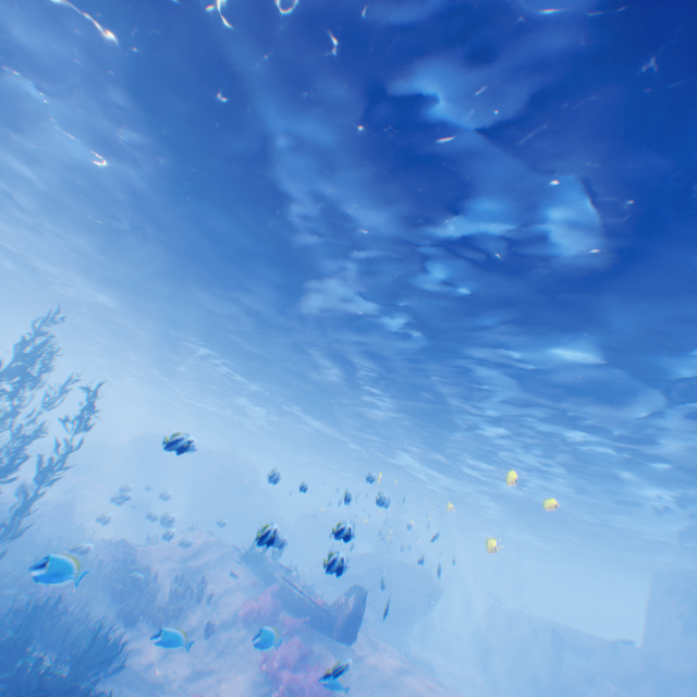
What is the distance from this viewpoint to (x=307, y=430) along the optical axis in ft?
103

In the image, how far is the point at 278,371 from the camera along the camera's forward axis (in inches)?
836

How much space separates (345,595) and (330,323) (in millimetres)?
10686

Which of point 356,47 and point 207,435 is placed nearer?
point 356,47

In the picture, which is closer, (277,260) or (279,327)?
(277,260)

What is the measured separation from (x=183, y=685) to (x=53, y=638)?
13.3 feet

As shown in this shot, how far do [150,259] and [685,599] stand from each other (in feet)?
111

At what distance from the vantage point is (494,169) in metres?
7.07

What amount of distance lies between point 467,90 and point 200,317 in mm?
15893

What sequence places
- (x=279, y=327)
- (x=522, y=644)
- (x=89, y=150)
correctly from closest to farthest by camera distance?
(x=89, y=150) < (x=279, y=327) < (x=522, y=644)

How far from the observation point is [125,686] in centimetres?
948

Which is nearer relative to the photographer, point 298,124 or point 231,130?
point 298,124

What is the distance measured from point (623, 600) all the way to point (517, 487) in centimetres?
5569

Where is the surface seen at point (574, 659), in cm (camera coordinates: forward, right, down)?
(2889, 1873, 2578)

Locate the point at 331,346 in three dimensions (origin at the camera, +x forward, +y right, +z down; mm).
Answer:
(16062, -778, -75)

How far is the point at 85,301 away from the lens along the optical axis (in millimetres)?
22234

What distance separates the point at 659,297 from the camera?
27.1 feet

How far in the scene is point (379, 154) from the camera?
25.0 ft

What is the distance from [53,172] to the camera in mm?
12086

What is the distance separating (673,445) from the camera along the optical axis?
13398 mm

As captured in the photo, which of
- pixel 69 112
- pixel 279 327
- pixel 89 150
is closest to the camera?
pixel 69 112

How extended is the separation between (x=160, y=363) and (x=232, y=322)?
1526 cm

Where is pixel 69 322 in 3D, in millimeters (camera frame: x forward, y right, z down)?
(28000, -22444, -2056)
